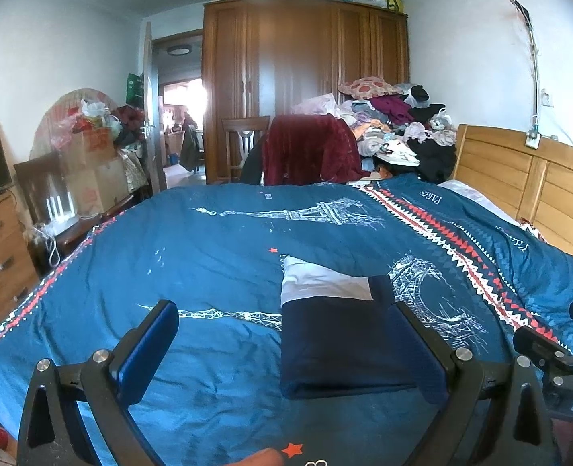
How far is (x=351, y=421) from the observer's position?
28.2 centimetres

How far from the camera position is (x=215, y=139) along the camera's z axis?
2.002 meters

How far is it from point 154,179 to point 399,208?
2247 millimetres

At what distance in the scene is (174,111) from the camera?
15.799ft

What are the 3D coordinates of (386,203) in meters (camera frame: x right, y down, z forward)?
(0.485, -0.144, 1.133)

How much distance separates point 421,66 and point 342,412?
2.377 m

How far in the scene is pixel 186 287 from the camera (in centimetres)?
57.2

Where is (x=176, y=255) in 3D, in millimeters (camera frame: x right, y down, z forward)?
(-325, 65, 680)

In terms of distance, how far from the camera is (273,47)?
1.710 meters

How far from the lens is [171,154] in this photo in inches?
194.30

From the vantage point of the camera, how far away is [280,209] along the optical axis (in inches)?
42.00

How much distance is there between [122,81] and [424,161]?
9.448 ft

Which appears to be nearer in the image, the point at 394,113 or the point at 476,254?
the point at 476,254

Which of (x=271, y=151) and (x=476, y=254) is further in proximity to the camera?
(x=271, y=151)

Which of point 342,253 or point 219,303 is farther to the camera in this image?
point 342,253

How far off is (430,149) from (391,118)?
414 millimetres

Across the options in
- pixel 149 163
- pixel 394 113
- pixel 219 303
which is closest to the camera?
pixel 219 303

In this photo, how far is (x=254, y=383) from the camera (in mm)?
354

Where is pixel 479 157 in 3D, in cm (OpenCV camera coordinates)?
(113.4, -44.6, 108.4)

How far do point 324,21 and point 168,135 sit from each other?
4.545m

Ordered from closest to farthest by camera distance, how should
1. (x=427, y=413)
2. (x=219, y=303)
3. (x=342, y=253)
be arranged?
1. (x=427, y=413)
2. (x=219, y=303)
3. (x=342, y=253)

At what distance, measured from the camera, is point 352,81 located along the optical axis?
5.957 feet

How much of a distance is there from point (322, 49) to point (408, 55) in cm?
83.0
